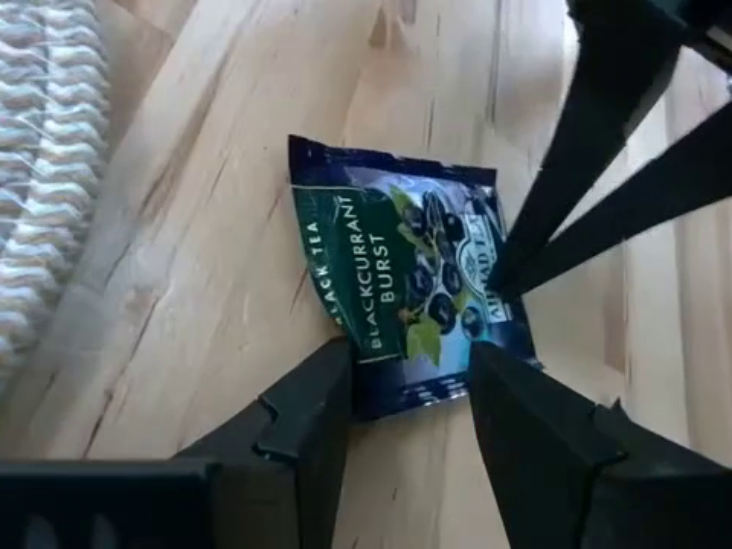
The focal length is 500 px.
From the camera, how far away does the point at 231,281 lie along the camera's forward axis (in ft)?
0.335

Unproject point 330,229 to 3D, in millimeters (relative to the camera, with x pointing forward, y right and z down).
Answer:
(112, -8, -10)

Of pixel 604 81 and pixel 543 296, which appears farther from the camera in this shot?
pixel 543 296

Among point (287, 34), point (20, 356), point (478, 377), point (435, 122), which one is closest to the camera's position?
point (20, 356)

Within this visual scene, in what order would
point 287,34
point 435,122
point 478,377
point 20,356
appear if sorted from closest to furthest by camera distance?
1. point 20,356
2. point 478,377
3. point 287,34
4. point 435,122

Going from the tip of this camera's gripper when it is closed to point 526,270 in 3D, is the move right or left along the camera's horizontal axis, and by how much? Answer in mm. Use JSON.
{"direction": "right", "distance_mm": 30}

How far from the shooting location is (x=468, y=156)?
15.5 centimetres

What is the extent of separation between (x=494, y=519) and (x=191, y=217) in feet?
0.341

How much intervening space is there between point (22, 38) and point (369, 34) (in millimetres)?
89

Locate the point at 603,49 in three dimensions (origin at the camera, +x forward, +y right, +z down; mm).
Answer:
(102, 50, -47)

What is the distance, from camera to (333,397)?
0.077 meters

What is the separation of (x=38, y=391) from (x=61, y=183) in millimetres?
34

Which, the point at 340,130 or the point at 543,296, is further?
the point at 543,296

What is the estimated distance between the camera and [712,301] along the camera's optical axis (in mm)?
234

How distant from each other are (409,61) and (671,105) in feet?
0.637

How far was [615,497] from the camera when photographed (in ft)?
0.180

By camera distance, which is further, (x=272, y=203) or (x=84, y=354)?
(x=272, y=203)

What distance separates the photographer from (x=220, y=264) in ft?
0.333

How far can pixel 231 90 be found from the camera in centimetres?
11.3

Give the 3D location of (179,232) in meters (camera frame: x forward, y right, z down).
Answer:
(0.098, -0.037, -0.008)

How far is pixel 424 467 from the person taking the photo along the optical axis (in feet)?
0.383

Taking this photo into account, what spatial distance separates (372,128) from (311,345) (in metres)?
0.063

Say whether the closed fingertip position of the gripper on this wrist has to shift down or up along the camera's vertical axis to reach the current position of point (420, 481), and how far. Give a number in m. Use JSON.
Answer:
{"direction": "down", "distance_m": 0.029}

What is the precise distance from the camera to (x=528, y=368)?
0.090 m

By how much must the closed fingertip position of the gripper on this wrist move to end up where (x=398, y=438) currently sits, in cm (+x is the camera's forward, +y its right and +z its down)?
(0.6, -0.5, 1.8)

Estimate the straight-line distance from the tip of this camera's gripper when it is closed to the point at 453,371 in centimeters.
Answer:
1.6

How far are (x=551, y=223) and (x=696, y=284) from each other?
0.154 m
